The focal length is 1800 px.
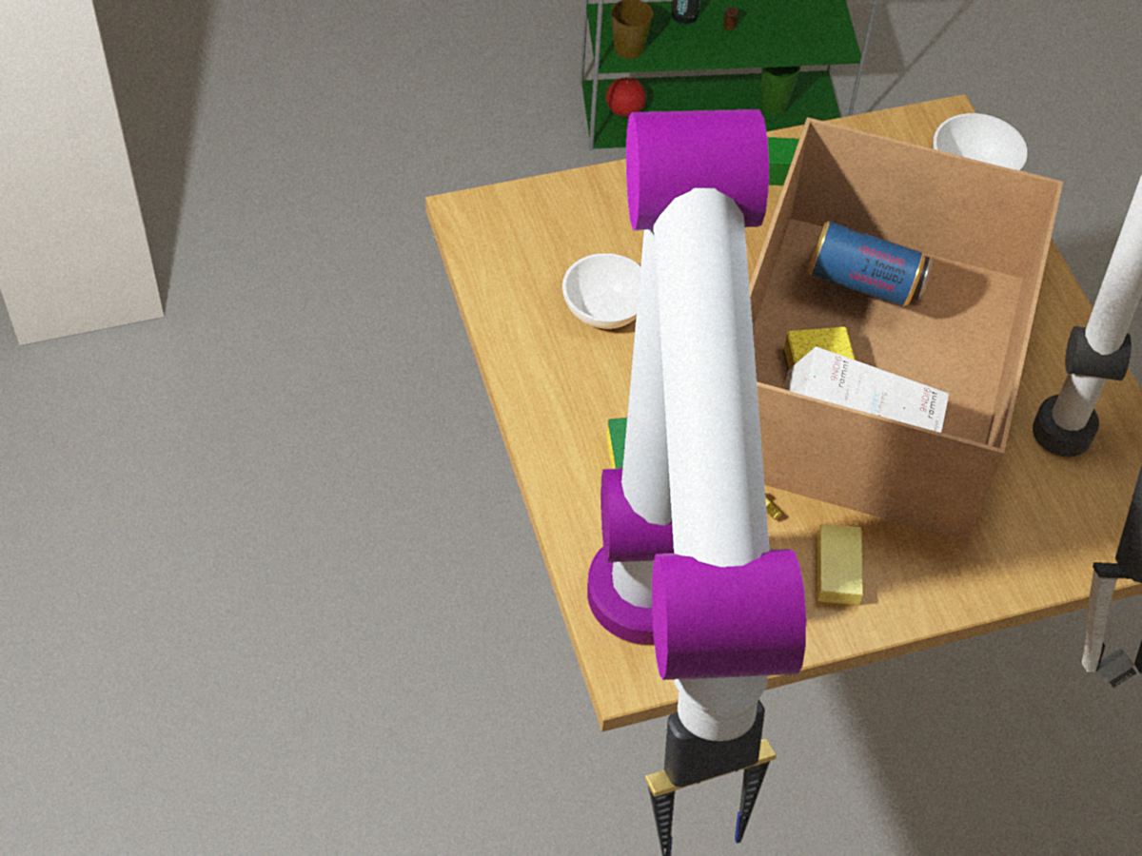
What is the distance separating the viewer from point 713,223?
137.9 centimetres

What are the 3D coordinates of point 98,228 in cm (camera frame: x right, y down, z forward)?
(-80.9, -34.1, 307.8)

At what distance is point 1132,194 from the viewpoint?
11.764 feet

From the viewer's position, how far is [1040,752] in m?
2.861

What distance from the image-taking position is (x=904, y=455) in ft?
6.146

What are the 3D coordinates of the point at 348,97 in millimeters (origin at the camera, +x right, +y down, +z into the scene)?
(-453, -674, 3660)

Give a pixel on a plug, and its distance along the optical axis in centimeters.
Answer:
(1116, 668), 166.5 centimeters

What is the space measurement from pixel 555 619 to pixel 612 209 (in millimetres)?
951

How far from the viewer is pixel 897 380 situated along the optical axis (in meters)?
1.936

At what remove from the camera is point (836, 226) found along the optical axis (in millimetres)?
2072

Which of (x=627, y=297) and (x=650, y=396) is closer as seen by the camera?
(x=650, y=396)

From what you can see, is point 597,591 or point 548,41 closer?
point 597,591

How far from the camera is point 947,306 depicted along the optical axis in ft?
7.054

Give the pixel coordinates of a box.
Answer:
(839, 564)

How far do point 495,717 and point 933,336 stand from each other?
1081 millimetres

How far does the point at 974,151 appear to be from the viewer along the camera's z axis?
2299 mm

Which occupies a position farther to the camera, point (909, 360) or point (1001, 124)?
point (1001, 124)

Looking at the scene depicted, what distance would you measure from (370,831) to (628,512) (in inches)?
47.27

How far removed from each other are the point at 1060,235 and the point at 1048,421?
5.250 ft
